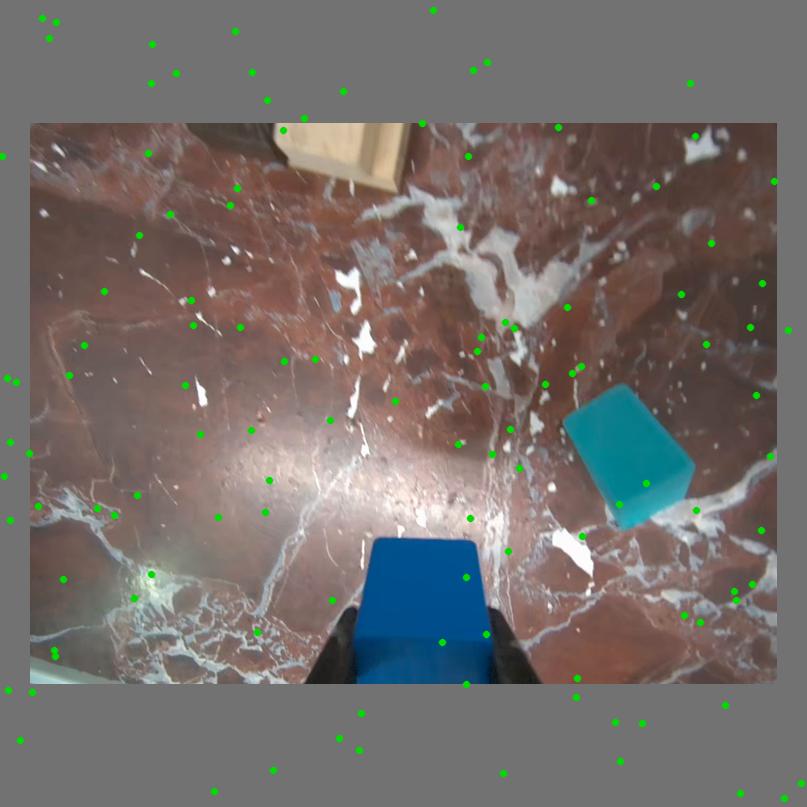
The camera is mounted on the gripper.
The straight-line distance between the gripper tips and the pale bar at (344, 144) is 0.14 m.
